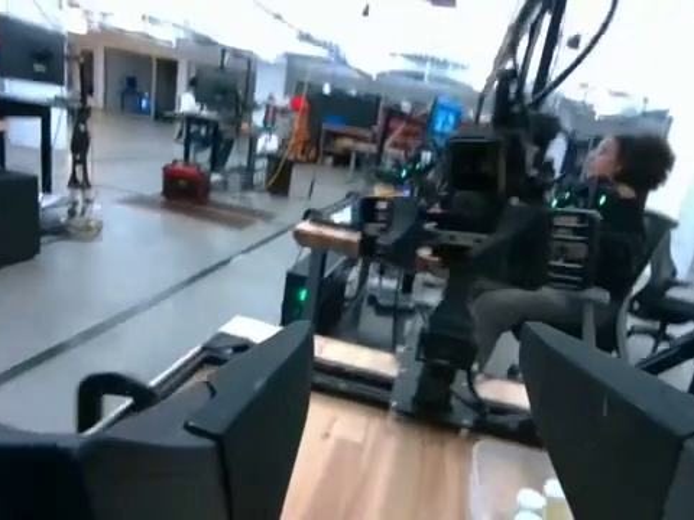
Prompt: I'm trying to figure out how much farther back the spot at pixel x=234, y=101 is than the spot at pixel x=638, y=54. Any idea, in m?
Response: 1.14 m

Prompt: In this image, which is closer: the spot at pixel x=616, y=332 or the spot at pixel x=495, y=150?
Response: the spot at pixel x=495, y=150

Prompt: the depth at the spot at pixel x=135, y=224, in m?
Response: 4.33 m

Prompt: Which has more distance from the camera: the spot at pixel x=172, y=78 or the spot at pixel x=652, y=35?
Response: the spot at pixel x=172, y=78

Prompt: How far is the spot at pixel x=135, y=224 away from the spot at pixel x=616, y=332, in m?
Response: 3.95 m

